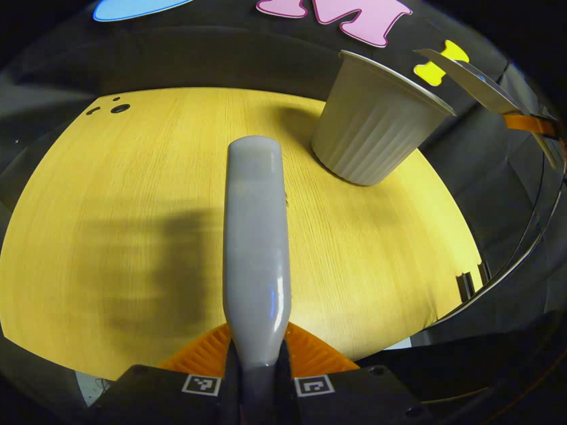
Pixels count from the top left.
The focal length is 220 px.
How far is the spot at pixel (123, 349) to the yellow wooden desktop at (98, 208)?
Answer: They're about 8.5 inches apart.
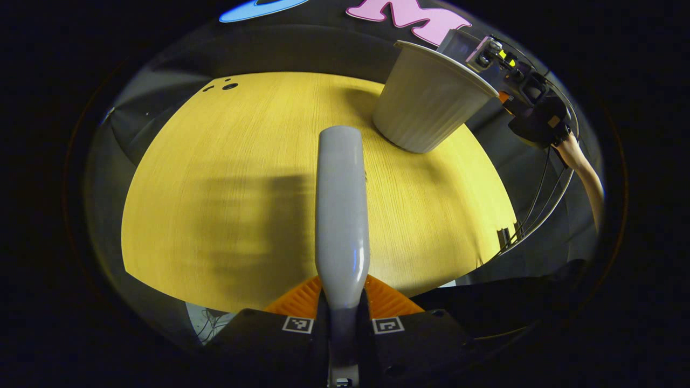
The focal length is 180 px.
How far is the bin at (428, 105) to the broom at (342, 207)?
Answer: They're about 9.9 inches apart.
